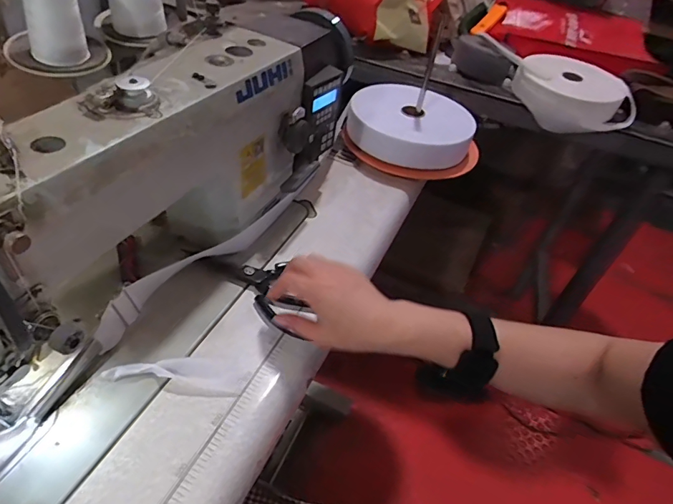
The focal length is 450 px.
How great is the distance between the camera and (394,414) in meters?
1.210

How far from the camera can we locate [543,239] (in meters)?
1.636

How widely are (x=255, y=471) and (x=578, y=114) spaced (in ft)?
2.496

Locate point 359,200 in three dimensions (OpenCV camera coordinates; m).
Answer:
(0.034, -0.079, 0.693)

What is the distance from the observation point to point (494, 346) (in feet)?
1.373

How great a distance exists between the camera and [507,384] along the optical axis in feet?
1.413

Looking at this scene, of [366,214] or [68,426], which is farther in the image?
[366,214]

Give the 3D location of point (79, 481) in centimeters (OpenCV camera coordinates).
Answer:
(-20.5, 18.2, 36.1)

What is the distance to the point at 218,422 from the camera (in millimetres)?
409

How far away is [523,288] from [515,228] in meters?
0.221

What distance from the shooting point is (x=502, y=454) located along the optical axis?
3.912 feet

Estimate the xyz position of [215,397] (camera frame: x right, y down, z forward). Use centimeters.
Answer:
(-11.4, 13.7, 42.7)

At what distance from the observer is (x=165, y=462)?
377 mm

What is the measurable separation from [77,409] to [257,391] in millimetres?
156

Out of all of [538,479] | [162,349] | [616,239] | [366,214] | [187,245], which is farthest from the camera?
[616,239]

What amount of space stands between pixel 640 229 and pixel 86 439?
1777 mm

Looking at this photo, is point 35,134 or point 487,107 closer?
point 35,134

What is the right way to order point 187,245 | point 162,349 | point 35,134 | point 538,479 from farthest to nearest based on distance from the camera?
1. point 538,479
2. point 187,245
3. point 162,349
4. point 35,134

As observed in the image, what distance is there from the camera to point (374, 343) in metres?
0.425

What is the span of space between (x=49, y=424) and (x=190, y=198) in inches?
9.78

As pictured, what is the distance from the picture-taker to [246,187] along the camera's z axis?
0.516m

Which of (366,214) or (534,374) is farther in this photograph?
(366,214)

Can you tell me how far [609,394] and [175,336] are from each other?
1.372 feet
